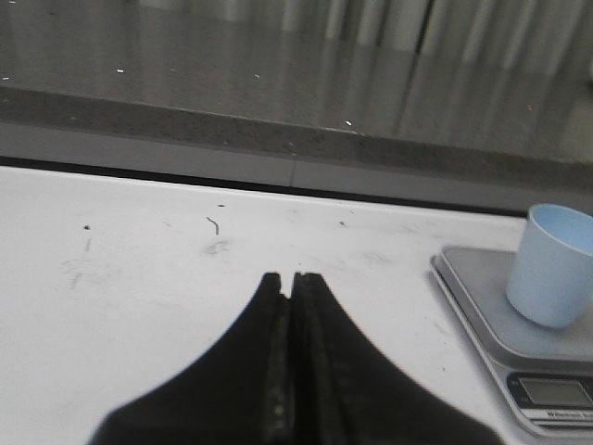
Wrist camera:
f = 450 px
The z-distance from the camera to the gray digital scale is 36.1 cm.
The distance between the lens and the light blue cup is 36.6 cm.
